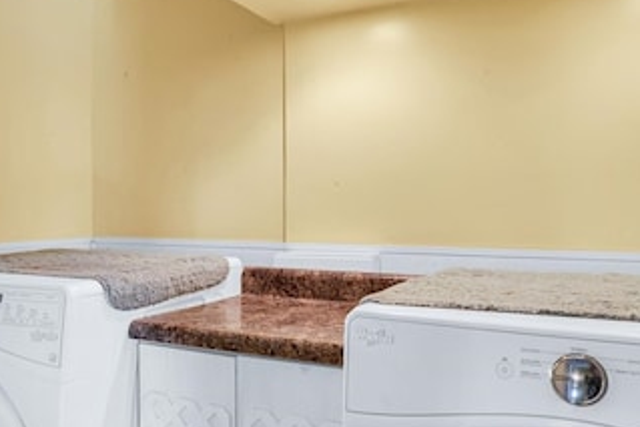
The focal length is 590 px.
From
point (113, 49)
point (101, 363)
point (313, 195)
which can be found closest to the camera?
point (101, 363)

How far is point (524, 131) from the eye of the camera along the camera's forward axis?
1720mm

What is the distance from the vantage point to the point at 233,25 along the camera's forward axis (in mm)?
2127

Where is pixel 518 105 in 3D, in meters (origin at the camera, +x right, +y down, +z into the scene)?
(0.57, -0.31, 1.73)

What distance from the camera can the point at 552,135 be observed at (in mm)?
1693

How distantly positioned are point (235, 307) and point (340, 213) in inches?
20.7

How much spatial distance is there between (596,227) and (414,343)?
100 cm

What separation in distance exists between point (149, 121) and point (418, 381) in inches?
69.3

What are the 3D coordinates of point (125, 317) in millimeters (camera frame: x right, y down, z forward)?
(-444, 236, 1341)

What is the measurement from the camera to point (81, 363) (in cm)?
121

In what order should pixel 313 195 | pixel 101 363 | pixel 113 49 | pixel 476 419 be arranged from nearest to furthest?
pixel 476 419 → pixel 101 363 → pixel 313 195 → pixel 113 49

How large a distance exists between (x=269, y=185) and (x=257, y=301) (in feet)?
1.62

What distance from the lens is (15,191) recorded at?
210 centimetres

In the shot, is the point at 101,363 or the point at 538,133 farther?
the point at 538,133

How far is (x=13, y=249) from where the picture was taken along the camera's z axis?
2086 mm

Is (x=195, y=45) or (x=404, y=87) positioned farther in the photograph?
(x=195, y=45)

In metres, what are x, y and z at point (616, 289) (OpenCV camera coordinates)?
(0.55, 0.14, 1.12)

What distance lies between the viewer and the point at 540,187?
1.70 m

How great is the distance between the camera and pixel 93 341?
1245 millimetres

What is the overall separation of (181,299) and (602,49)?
4.33ft

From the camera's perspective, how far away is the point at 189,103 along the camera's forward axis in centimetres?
222

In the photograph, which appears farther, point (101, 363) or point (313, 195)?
point (313, 195)

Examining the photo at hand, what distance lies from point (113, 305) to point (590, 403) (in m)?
0.96
